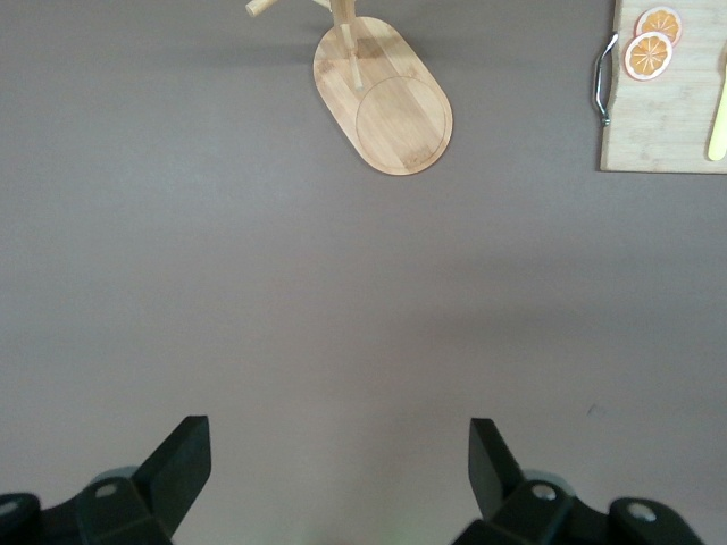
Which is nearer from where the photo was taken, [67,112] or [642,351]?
[67,112]

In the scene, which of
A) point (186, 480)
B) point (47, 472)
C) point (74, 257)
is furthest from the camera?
point (47, 472)

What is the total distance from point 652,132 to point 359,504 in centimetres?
68.3

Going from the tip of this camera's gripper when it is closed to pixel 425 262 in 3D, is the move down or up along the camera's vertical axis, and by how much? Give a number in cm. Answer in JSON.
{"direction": "up", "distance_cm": 8.3}

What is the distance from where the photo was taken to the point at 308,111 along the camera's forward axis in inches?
23.43

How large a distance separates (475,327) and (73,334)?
589 millimetres

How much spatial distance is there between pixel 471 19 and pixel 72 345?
727mm

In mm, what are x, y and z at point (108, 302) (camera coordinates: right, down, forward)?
(-375, 37, 633)

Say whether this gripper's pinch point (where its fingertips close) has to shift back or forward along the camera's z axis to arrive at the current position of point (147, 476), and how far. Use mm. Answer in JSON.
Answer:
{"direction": "back", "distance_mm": 49}

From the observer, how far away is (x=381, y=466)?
2.209ft

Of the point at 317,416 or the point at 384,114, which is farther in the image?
the point at 317,416

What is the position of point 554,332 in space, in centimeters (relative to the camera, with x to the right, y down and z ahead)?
(27.5, 8.0, 64.3)

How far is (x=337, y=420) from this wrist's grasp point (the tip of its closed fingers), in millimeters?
522

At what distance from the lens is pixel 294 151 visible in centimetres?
60.3

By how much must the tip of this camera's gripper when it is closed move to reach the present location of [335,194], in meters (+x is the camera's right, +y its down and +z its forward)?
(-0.033, -0.177, 0.448)

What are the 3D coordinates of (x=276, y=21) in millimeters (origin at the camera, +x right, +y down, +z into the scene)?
(-120, -339, 578)

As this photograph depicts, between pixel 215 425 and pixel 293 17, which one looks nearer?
pixel 293 17

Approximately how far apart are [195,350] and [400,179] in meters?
0.385

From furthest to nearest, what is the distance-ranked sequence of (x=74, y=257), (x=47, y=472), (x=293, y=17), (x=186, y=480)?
(x=47, y=472) > (x=74, y=257) > (x=293, y=17) > (x=186, y=480)

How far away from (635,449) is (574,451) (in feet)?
0.311

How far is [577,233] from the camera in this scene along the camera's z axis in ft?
2.039

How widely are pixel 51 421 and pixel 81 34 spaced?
55.6 cm

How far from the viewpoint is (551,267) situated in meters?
0.629

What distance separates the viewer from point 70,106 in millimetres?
593

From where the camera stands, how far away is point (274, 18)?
577 millimetres

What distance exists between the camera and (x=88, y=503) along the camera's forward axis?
4.06 inches

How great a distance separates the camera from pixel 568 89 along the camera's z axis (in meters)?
0.592
